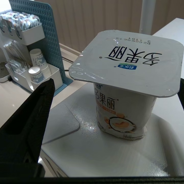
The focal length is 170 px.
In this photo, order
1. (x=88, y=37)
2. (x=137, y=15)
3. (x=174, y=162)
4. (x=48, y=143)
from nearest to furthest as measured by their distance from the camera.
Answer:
(x=174, y=162), (x=48, y=143), (x=137, y=15), (x=88, y=37)

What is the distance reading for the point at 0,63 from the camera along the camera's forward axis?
1105 mm

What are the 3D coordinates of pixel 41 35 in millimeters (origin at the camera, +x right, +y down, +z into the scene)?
(-227, -254, 766)

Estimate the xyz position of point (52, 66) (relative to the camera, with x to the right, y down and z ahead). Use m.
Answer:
(-0.205, -0.134, 0.879)

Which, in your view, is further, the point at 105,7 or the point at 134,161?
the point at 105,7

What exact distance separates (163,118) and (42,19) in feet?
2.41

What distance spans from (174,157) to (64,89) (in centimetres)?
81.6

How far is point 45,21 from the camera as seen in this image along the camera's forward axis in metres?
0.72

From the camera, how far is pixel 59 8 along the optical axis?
101.3 cm

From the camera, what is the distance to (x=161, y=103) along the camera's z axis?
5.85 inches

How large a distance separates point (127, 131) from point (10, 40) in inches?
37.95

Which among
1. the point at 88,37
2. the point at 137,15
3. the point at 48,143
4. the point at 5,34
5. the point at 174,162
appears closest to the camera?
the point at 174,162

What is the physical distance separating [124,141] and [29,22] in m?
0.72

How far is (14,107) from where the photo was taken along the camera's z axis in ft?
2.77

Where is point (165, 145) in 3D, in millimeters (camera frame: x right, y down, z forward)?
(54, 39, 119)

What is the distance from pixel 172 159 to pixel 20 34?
76.0cm

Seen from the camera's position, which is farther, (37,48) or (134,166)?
(37,48)

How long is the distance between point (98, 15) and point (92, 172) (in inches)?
33.19

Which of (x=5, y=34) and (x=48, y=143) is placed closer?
(x=48, y=143)

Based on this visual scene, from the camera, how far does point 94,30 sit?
2.995ft

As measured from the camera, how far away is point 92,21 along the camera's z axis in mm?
886

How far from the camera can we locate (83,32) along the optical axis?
98.5 cm

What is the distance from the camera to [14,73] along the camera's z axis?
94.3cm
